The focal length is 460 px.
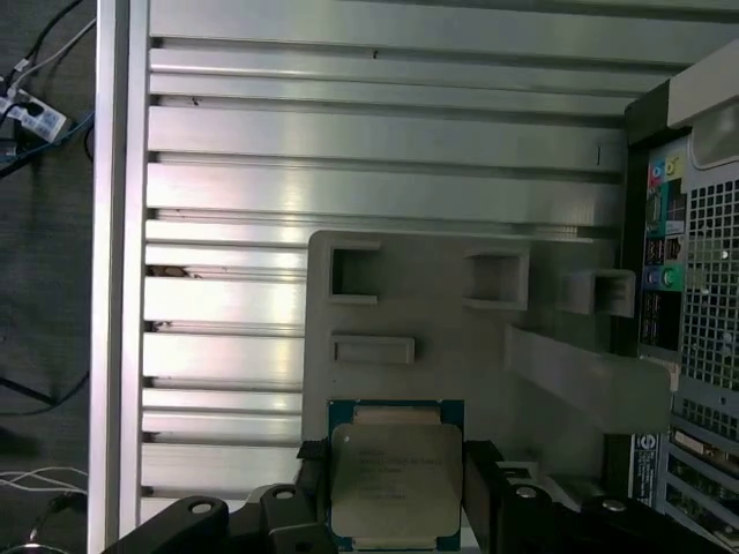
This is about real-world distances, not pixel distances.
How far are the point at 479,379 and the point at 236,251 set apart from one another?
19.5cm

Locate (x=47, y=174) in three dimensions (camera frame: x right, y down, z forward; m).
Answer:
(-0.796, -0.267, 1.118)

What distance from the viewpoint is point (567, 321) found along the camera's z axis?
323 millimetres

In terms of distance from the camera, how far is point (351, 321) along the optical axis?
0.319m

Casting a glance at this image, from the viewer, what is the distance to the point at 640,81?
0.325 m

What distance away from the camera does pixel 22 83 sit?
1.105 m

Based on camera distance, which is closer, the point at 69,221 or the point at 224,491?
the point at 224,491

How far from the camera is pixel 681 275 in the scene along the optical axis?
275mm

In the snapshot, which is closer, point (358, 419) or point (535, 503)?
point (535, 503)

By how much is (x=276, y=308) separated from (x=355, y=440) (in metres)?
0.195

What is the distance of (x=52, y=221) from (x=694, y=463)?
1328 millimetres

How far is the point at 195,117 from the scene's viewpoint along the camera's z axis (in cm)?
31.8

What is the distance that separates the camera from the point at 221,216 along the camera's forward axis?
0.323 meters

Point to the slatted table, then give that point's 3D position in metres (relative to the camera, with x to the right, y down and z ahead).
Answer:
[348,186], at (-0.015, -0.068, 0.322)

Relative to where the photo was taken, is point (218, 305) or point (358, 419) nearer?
point (358, 419)

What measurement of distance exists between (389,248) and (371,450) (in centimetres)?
19.3

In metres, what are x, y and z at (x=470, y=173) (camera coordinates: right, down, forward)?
(0.072, -0.078, 0.325)

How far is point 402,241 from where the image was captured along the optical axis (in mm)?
319

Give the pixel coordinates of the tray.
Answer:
(462,347)
